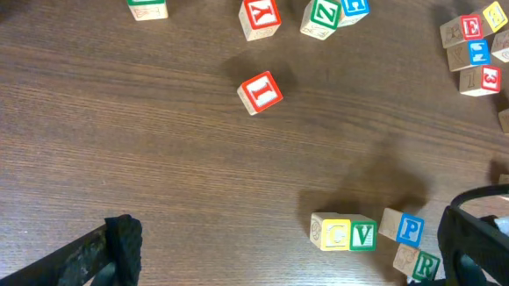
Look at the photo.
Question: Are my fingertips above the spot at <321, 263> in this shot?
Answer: Yes.

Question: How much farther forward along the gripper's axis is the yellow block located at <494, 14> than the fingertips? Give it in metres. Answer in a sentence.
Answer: Along the tool axis, the yellow block located at <494, 14> sits beyond the tool tip by 0.309 m.

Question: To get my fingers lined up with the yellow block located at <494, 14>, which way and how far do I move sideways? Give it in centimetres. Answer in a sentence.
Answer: Lining my fingers up with the yellow block located at <494, 14> takes a sideways move of 26.7 cm to the right.

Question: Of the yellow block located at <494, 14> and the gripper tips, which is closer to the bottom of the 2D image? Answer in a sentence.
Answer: The gripper tips are nearer the bottom of the 2D image than the yellow block located at <494, 14>.

